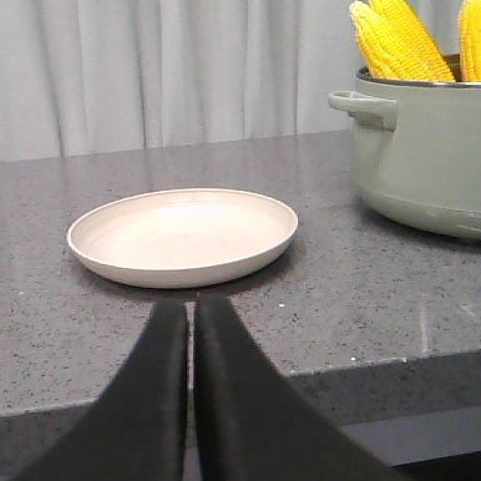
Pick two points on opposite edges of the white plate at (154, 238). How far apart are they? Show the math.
Physical size ≈ 18.5 cm
Opposite edges: (66, 238), (292, 238)
Apparent size = 292 - 66 = 226 px
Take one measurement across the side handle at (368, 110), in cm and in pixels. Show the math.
Physical size ≈ 5.7 cm
Opposite edges: (329, 102), (395, 117)
Apparent size = sqrt((395 - 329)^2 + (117 - 102)^2) = 68 px
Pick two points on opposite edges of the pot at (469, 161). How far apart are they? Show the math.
Physical size ≈ 12.2 cm
Opposite edges: (464, 83), (475, 238)
Apparent size = sqrt((475 - 464)^2 + (238 - 83)^2) = 155 px
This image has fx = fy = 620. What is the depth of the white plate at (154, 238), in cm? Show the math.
Depth = focal length * physical size / apparent size = 620 * 18.5 / 226 = 50.8 cm
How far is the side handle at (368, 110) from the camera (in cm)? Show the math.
Depth = focal length * physical size / apparent size = 620 * 5.7 / 68 = 52.0 cm
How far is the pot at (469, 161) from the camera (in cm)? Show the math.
Depth = focal length * physical size / apparent size = 620 * 12.2 / 155 = 48.8 cm
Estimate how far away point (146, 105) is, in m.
0.962
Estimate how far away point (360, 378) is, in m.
0.362
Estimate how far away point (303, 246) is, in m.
0.534
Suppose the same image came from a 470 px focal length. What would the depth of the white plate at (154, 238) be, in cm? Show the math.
Depth = focal length * physical size / apparent size = 470 * 18.5 / 226 = 38.5 cm
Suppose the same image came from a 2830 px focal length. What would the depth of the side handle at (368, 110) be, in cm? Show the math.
Depth = focal length * physical size / apparent size = 2830 * 5.7 / 68 = 237.2 cm
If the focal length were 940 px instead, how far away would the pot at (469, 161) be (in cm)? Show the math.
Depth = focal length * physical size / apparent size = 940 * 12.2 / 155 = 74.0 cm
